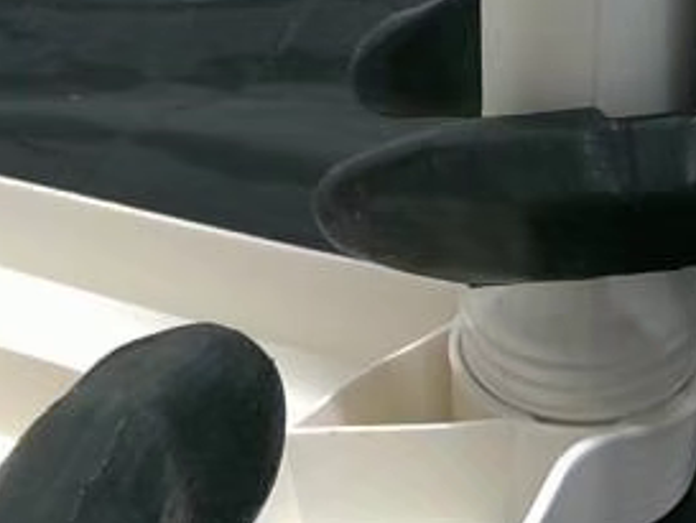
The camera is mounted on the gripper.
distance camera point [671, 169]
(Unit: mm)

Approx. 140 mm.

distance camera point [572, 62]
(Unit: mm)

Approx. 150 mm.

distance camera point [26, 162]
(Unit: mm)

Approx. 322 mm.

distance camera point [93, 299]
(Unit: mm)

Approx. 254 mm.

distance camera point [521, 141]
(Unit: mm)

Approx. 145 mm.

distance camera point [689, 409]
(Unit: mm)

Approx. 178 mm.

